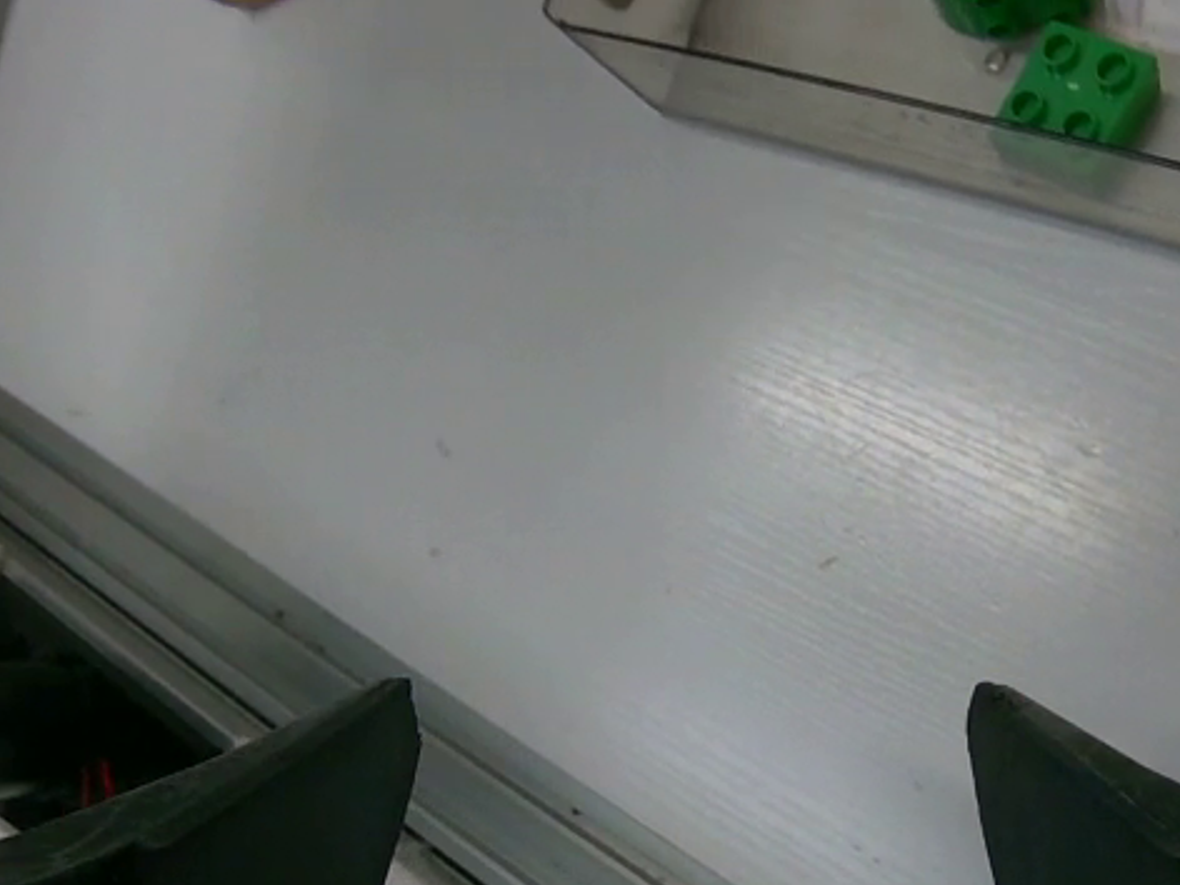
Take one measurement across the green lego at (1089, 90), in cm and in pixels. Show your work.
True size: about 3.6 cm
Edge pixels: (1023, 68), (1150, 112)
Size in pixels = sqrt((1150 - 1023)^2 + (112 - 68)^2) = 134 px
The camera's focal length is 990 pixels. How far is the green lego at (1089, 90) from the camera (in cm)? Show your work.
Depth = focal length * true size / size in pixels = 990 * 3.6 / 134 = 26.6 cm
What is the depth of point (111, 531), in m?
0.479
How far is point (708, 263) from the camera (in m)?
0.330
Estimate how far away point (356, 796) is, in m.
0.127
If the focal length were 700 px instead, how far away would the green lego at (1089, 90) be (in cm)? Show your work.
Depth = focal length * true size / size in pixels = 700 * 3.6 / 134 = 18.8 cm
